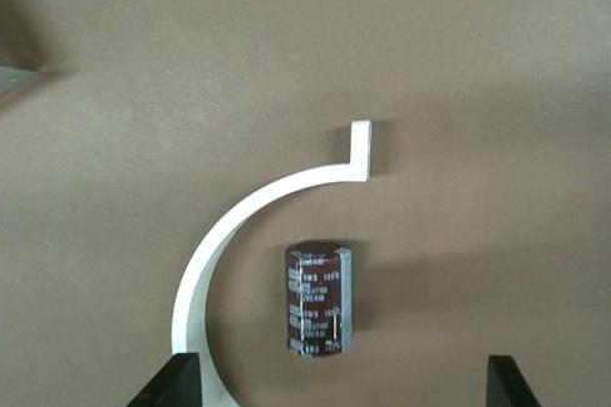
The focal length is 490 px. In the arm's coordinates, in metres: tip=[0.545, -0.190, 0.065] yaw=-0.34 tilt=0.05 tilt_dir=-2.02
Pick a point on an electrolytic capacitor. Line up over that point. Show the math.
Electrolytic capacitor: pixel (318, 300)
Where the gripper would land: (351, 322)
Gap right in the picture ≈ -0.014 m
Gap up in the picture ≈ 0.012 m
Picture right, in the arm's axes = (cos(yaw), sin(yaw)) = (cos(-0.34), sin(-0.34)) = (0.943, -0.333)
Picture up, in the arm's axes = (-sin(yaw), cos(yaw)) = (0.333, 0.943)
Move = gap right · picture right + gap up · picture up = -0.014 · (0.943, -0.333) + 0.012 · (0.333, 0.943) = (-0.009, 0.016) m
New position = tip + move = (0.545, -0.190) + (-0.009, 0.016) = (0.536, -0.174) m
Distance to move = √((-0.009)² + 0.016²) = 0.018 m
Lined up before moving (within 0.02 m)? 0.018 < 0.02, so yes
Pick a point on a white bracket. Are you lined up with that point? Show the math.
White bracket: pixel (205, 264)
Where the gripper would land: (351, 322)
Gap right in the picture ≈ -0.063 m
Gap up in the picture ≈ 0.028 m
Picture right, in the arm's axes = (cos(yaw), sin(yaw)) = (cos(-0.34), sin(-0.34)) = (0.943, -0.333)
Picture up, in the arm's axes = (-sin(yaw), cos(yaw)) = (0.333, 0.943)
Move = gap right · picture right + gap up · picture up = -0.063 · (0.943, -0.333) + 0.028 · (0.333, 0.943) = (-0.050, 0.047) m
New position = tip + move = (0.545, -0.190) + (-0.050, 0.047) = (0.495, -0.143) m
Distance to move = √((-0.050)² + 0.047²) = 0.069 m
Lined up (within 0.02 m)? 0.069 ≥ 0.02, so no
